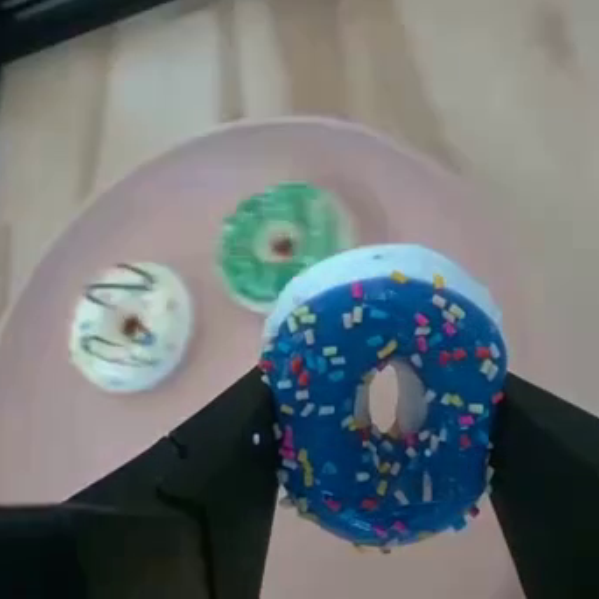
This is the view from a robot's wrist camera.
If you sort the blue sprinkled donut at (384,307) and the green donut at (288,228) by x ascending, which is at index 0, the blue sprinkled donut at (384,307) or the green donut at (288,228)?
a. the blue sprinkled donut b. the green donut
b. the green donut
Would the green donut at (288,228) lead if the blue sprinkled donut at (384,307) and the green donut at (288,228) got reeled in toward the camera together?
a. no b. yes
a. no
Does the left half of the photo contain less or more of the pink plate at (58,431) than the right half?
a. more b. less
a. more
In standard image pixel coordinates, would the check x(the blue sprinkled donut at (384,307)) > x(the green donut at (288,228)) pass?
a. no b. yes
b. yes
